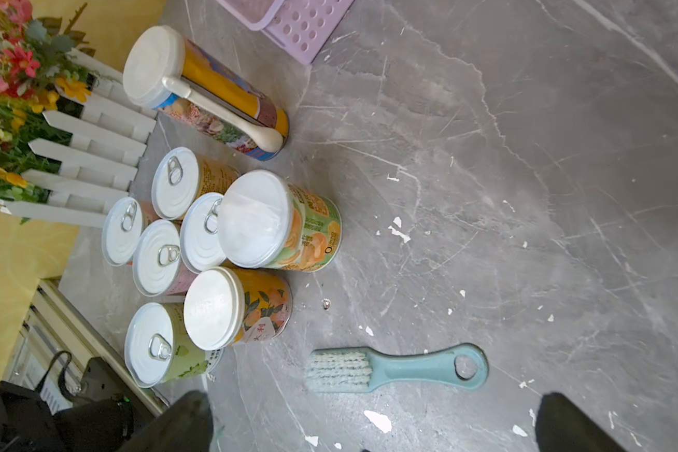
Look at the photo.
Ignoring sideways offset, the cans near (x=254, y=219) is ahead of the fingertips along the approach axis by 18.6 cm.
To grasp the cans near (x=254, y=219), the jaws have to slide left.
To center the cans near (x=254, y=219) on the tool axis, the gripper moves 9.1 cm left and 4.3 cm down.
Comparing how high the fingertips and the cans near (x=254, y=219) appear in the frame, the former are lower.
